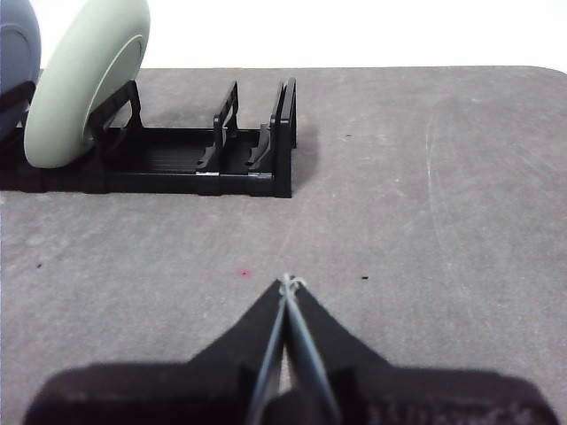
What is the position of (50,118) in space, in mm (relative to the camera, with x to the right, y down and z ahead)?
(-189, -73, 316)

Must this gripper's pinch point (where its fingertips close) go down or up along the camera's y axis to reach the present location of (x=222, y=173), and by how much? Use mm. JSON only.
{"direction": "up", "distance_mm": 65}

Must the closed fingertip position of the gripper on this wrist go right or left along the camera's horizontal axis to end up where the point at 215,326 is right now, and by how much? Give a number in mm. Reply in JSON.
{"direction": "left", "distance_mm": 49}

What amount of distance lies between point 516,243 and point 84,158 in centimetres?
38.7

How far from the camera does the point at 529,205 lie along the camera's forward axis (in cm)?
35.8

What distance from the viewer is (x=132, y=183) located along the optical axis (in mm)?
385

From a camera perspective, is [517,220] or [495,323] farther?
[517,220]

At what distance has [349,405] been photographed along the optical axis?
6.1cm

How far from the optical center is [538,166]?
0.414 meters

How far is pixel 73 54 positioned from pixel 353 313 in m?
0.277

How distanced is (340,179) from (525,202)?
169 mm

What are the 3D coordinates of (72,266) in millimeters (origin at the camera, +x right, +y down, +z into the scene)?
(-167, 42, 307)

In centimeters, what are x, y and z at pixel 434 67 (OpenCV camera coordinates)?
(24.9, -24.9, 69.6)

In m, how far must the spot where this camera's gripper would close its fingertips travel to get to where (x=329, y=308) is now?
0.152

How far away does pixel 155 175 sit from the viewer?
1.247ft

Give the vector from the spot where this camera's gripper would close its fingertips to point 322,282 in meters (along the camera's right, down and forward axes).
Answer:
(0.022, 0.022, 0.164)

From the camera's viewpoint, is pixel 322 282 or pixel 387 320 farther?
pixel 322 282

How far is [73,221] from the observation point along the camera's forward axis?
35.2cm

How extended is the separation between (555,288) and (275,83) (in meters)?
0.497

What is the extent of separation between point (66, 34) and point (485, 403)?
0.347 metres

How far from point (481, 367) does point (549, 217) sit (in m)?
0.180

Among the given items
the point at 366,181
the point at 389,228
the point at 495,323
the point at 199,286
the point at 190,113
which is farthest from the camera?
the point at 190,113

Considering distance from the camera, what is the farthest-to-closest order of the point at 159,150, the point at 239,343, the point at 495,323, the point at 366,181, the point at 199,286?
the point at 159,150 > the point at 366,181 > the point at 199,286 > the point at 495,323 > the point at 239,343

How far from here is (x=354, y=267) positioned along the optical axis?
11.80 inches

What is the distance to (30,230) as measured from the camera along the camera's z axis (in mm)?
343

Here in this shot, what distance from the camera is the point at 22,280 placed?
29.5 cm

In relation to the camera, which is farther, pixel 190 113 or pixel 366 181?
pixel 190 113
